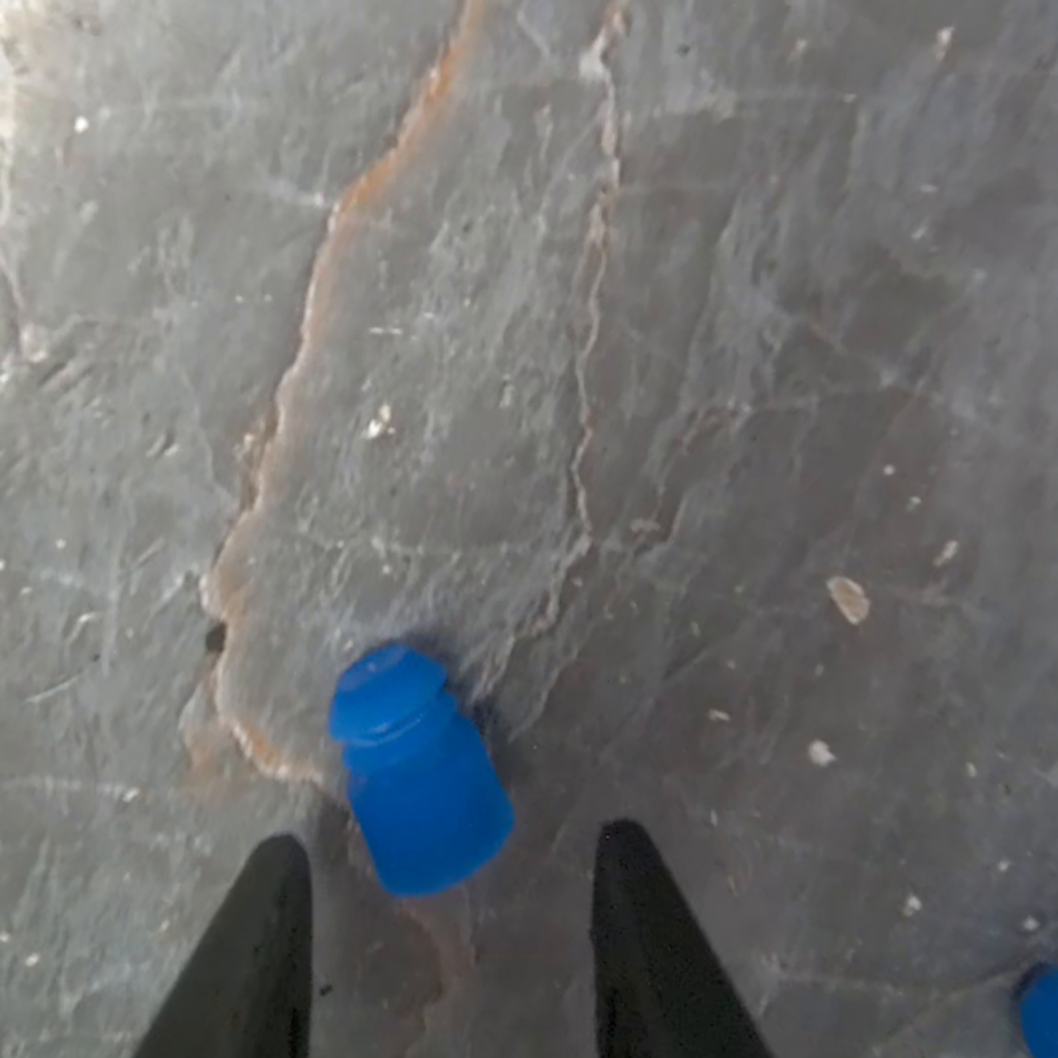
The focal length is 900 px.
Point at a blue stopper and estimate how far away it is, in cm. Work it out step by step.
Location: (426, 791)
Edge pixels: (349, 794), (482, 740)
Apparent size = √((482 - 349)² + (794 - 740)²) = 144 px
Physical size ≈ 1.5 cm
Depth = focal length × physical size / apparent size = 900 × 1.5 / 144 = 9.4 cm
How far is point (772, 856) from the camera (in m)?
0.114
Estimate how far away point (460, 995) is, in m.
0.114
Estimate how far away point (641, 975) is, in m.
0.075
